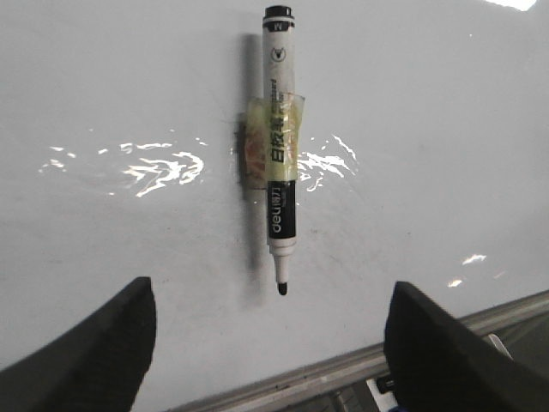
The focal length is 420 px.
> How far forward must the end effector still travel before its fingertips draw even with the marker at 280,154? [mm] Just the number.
95
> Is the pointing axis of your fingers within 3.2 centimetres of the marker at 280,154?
Yes.
